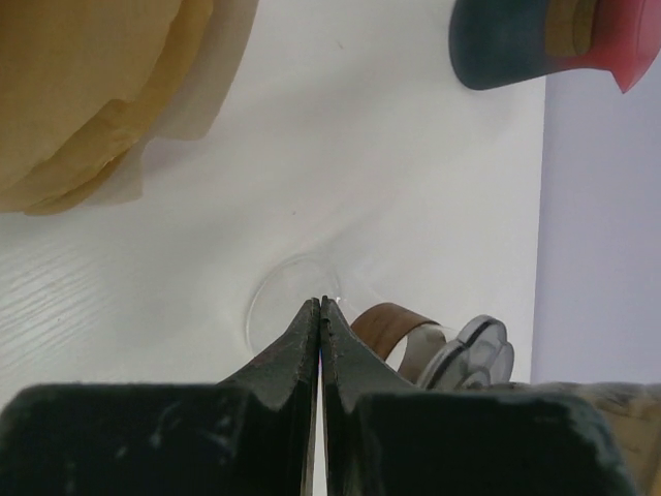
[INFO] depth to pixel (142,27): 9.2 centimetres
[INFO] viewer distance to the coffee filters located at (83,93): 10.3 centimetres
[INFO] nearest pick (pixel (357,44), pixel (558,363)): Pixel (357,44)
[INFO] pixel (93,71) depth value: 9.9 centimetres
